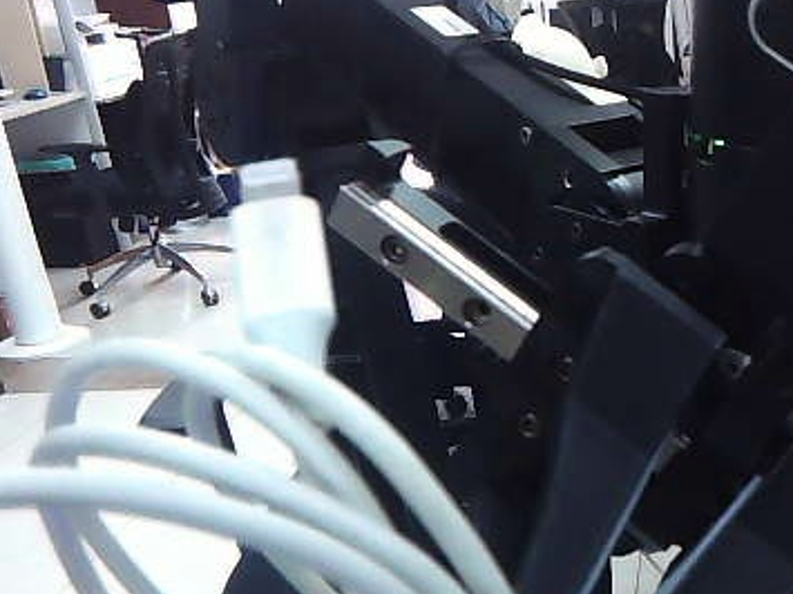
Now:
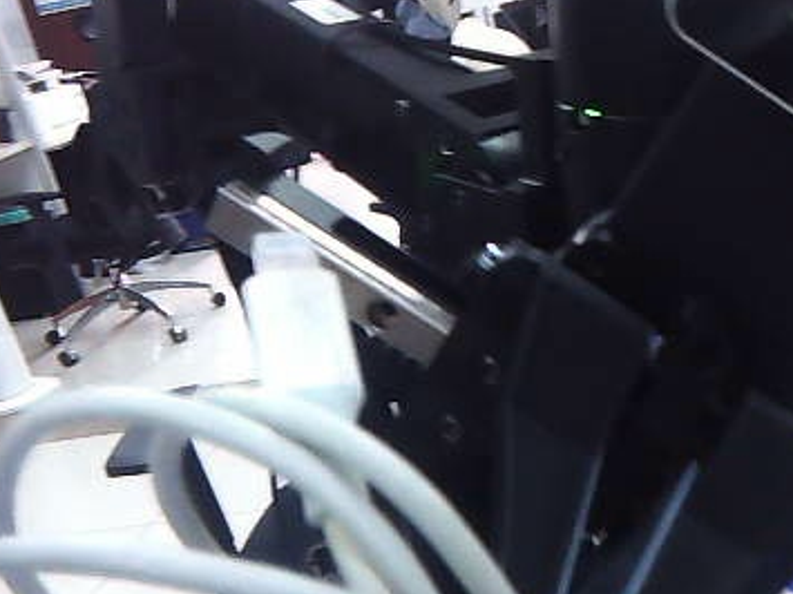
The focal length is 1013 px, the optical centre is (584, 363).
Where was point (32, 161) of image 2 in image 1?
[82, 112]
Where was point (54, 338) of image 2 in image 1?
[88, 289]
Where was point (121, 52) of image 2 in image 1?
[226, 35]
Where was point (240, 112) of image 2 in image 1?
[337, 103]
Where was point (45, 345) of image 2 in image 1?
[79, 294]
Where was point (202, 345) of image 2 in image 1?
[232, 310]
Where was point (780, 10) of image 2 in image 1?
moved
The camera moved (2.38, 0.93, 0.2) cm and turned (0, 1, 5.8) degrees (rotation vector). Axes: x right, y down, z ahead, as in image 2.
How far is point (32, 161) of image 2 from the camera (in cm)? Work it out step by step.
Match in image 1: (82, 112)
Lens distortion: small
Corrected for the turn = (82, 112) rotated by (0, -1, -5.8) degrees = (37, 163)
Shift in x = 37 − 32 = 5 px, too small to triangulate
Depth ≈ 400.0 cm
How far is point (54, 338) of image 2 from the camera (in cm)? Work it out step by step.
Match in image 1: (88, 289)
Lens distortion: small
Corrected for the turn = (88, 289) rotated by (0, -1, -5.8) degrees = (61, 340)
Shift in x = 61 − 54 = 7 px, too small to triangulate
Depth ≈ 382.4 cm
